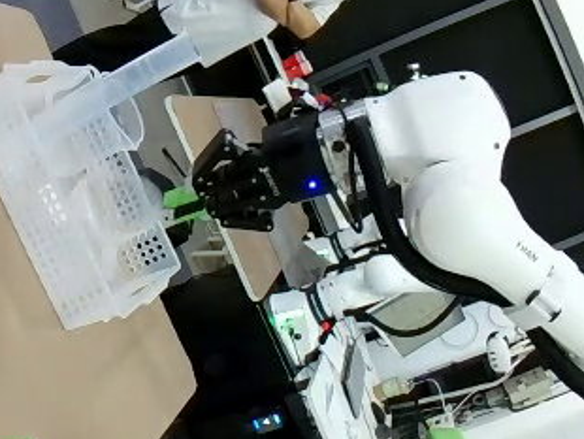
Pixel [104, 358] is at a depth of 28.7 in.
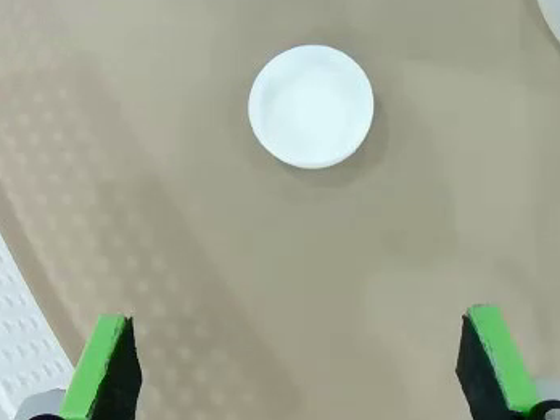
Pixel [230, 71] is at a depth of 10.2 in.
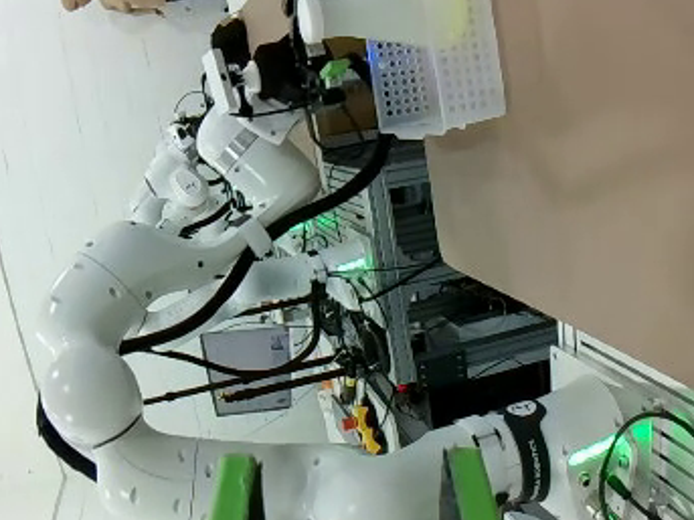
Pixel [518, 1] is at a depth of 25.4 in.
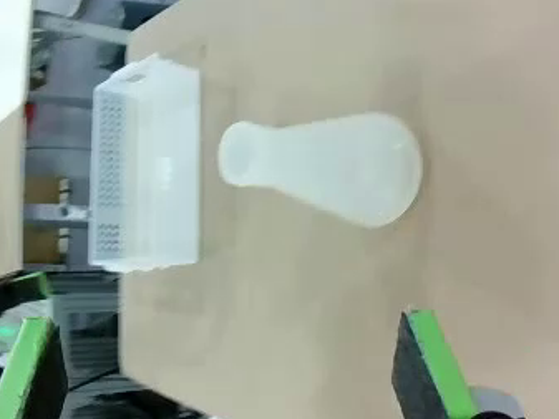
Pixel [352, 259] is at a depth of 22.6 in.
